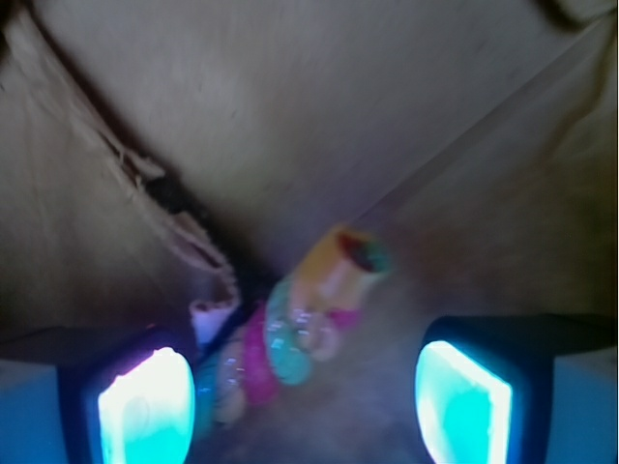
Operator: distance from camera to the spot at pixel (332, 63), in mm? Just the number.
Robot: 74
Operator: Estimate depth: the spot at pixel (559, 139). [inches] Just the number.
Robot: 3.0
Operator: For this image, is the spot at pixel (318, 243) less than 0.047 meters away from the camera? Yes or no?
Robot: no
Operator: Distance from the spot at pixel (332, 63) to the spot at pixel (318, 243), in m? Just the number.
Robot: 0.044
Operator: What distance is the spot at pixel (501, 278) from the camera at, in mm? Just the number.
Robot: 88
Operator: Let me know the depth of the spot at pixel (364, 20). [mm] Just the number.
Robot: 71
